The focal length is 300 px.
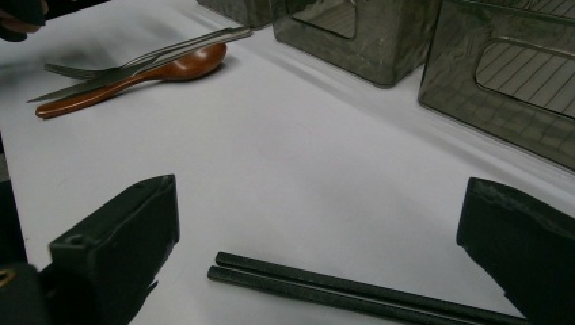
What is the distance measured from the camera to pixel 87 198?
201 millimetres

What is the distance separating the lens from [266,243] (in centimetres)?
15.9

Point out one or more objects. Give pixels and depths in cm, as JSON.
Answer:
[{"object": "chopsticks", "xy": [339, 287], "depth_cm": 13.7}]

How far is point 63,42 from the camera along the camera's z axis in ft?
1.265

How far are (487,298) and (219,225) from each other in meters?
0.136

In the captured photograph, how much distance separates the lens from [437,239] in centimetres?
14.6

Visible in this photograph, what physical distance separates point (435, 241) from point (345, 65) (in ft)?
0.542

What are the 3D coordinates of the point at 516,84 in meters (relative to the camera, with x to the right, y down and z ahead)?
(0.172, -0.058, 0.220)

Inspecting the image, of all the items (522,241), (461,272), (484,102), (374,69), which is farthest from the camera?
(374,69)

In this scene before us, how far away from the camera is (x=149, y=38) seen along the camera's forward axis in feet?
1.184

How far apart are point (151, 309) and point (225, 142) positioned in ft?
0.379

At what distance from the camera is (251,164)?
19.9 cm

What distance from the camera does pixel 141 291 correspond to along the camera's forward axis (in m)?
0.073

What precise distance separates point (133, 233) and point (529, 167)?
0.198 metres

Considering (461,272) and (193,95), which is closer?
(461,272)

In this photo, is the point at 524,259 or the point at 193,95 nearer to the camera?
the point at 524,259

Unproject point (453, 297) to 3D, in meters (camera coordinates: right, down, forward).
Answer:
(0.073, 0.059, 0.128)

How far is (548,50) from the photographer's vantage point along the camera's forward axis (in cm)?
14.6
